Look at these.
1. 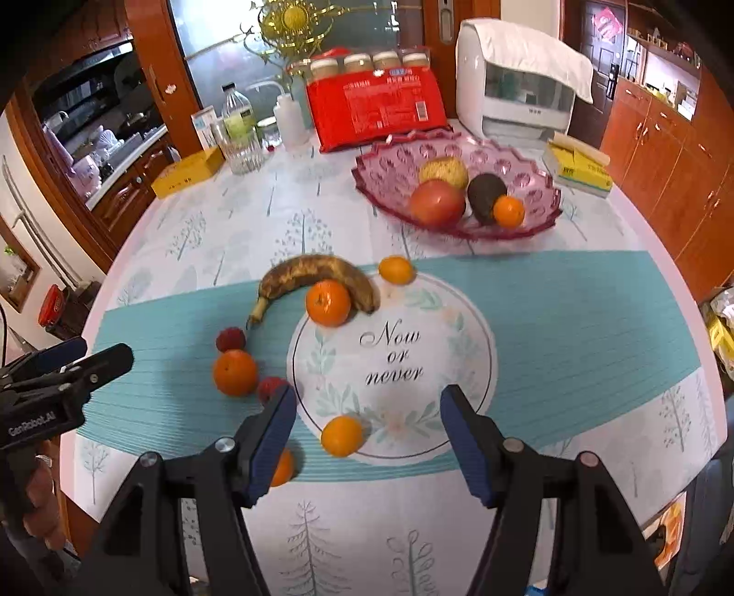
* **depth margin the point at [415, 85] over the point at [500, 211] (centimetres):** 13.9
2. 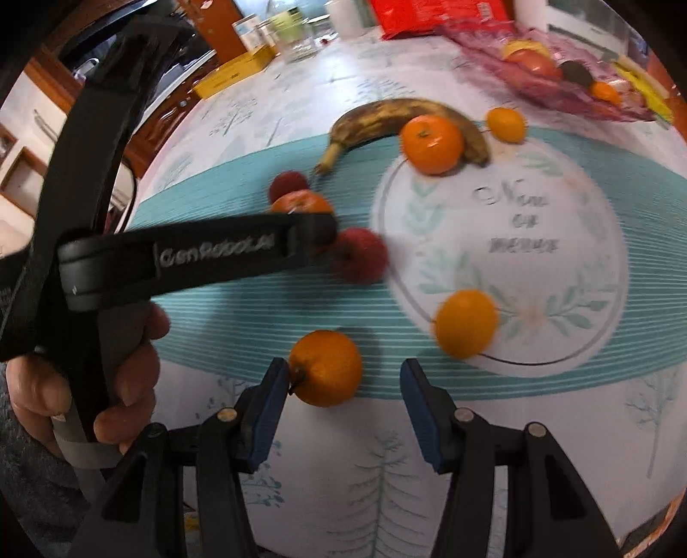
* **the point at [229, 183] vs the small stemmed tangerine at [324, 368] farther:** point at [229, 183]
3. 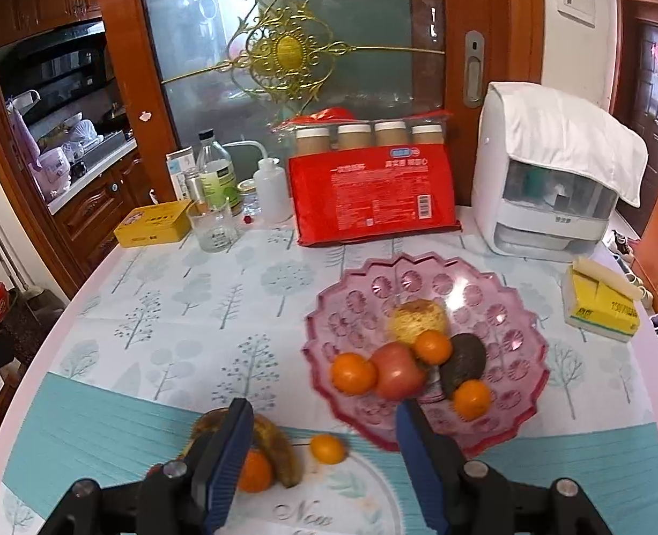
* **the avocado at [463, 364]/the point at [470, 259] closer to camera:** avocado at [463, 364]
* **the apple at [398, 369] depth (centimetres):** 31.2
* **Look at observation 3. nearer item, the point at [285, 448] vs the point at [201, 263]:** point at [285, 448]
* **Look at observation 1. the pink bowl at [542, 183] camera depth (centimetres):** 30.6
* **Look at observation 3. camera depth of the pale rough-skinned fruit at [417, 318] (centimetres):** 36.1
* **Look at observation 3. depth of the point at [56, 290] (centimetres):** 112.8
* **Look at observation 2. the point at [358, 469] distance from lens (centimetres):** 12.4
